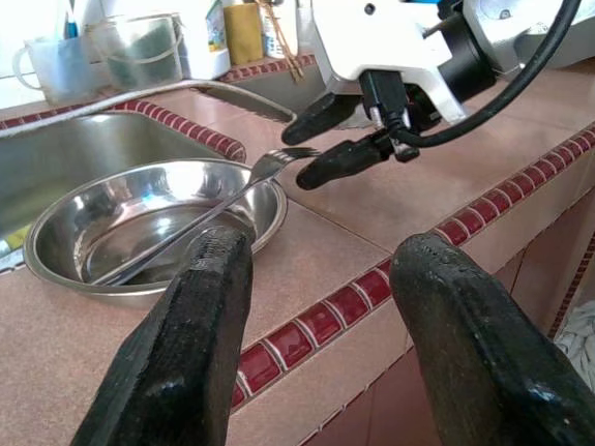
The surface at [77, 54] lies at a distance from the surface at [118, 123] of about 9.8 cm.
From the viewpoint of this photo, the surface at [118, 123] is 54.3 cm away.
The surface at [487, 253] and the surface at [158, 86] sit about 46.6 cm from each other.
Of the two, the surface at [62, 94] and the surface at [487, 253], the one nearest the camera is the surface at [487, 253].
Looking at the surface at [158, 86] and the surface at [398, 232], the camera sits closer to the surface at [398, 232].
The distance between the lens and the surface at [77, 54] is 52.4 cm.
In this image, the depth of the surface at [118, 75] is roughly 53.5 cm.
